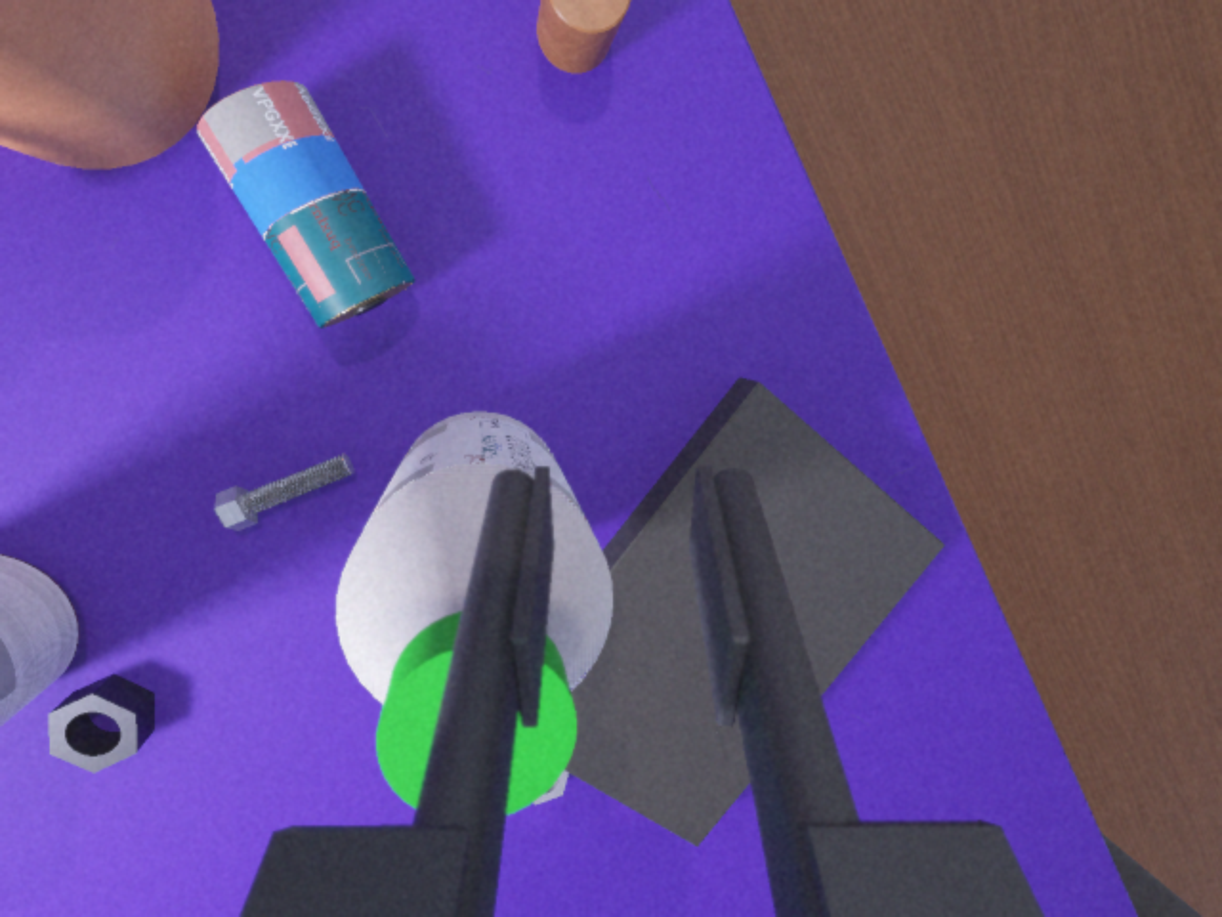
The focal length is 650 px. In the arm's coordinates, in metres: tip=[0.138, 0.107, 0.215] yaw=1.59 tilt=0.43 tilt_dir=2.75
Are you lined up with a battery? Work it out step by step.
Battery: at (304, 199)
Spot straight below the gripper: (546, 404)
Gap right in the picture ~ -0.069 m
Gap up in the picture ~ 0.063 m
Picture right, in the arm's axes = (cos(yaw), sin(yaw)) = (cos(1.59), sin(1.59)) = (-0.019, 1.000)
Picture up, in the arm's axes = (-sin(yaw), cos(yaw)) = (-1.000, -0.019)
Move = gap right * picture right + gap up * picture up = -0.069 * (-0.019, 1.000) + 0.063 * (-1.000, -0.019) = (-0.062, -0.070) m
Target = tip + move = (0.138, 0.107) + (-0.062, -0.070) = (0.076, 0.037) m
Distance to move = sqrt((-0.062)**2 + (-0.070)**2) = 0.094 m
Lined up (within 0.02 m)? 0.094 >= 0.02, so no
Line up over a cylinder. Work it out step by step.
Cylinder: at (579, 31)
Spot straight below the gripper: (546, 404)
Gap right in the picture ~ 0.009 m
Gap up in the picture ~ 0.111 m
Picture right, in the arm's axes = (cos(yaw), sin(yaw)) = (cos(1.59), sin(1.59)) = (-0.019, 1.000)
Picture up, in the arm's axes = (-sin(yaw), cos(yaw)) = (-1.000, -0.019)
Move = gap right * picture right + gap up * picture up = 0.009 * (-0.019, 1.000) + 0.111 * (-1.000, -0.019) = (-0.111, 0.007) m
Target = tip + move = (0.138, 0.107) + (-0.111, 0.007) = (0.027, 0.114) m
Distance to move = sqrt((-0.111)**2 + 0.007**2) = 0.111 m
Lined up before moving (within 0.02 m)? 0.111 >= 0.02, so no
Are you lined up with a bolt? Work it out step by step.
Bolt: at (283, 490)
Spot straight below the gripper: (546, 404)
Gap right in the picture ~ -0.090 m
Gap up in the picture ~ -0.025 m
Picture right, in the arm's axes = (cos(yaw), sin(yaw)) = (cos(1.59), sin(1.59)) = (-0.019, 1.000)
Picture up, in the arm's axes = (-sin(yaw), cos(yaw)) = (-1.000, -0.019)
Move = gap right * picture right + gap up * picture up = -0.090 * (-0.019, 1.000) + (-0.025) * (-1.000, -0.019) = (0.027, -0.090) m
Target = tip + move = (0.138, 0.107) + (0.027, -0.090) = (0.165, 0.017) m
Distance to move = sqrt(0.027**2 + (-0.090)**2) = 0.094 m
Lined up (within 0.02 m)? 0.094 >= 0.02, so no
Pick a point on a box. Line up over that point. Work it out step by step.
Box: at (655, 618)
Spot straight below the gripper: (546, 404)
Gap right in the picture ~ 0.036 m
Gap up in the picture ~ -0.079 m
Picture right, in the arm's axes = (cos(yaw), sin(yaw)) = (cos(1.59), sin(1.59)) = (-0.019, 1.000)
Picture up, in the arm's axes = (-sin(yaw), cos(yaw)) = (-1.000, -0.019)
Move = gap right * picture right + gap up * picture up = 0.036 * (-0.019, 1.000) + (-0.079) * (-1.000, -0.019) = (0.078, 0.038) m
Target = tip + move = (0.138, 0.107) + (0.078, 0.038) = (0.216, 0.145) m
Distance to move = sqrt(0.078**2 + 0.038**2) = 0.087 m
Lined up before moving (within 0.02 m)? 0.087 >= 0.02, so no
